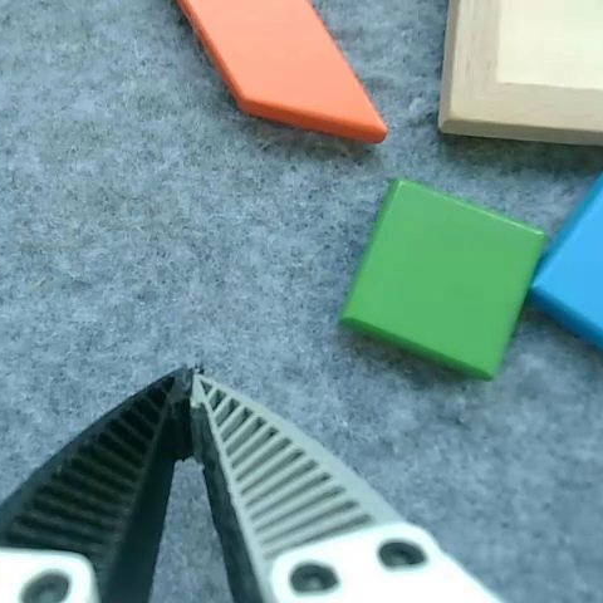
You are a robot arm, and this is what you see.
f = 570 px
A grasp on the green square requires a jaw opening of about 34 millimeters.
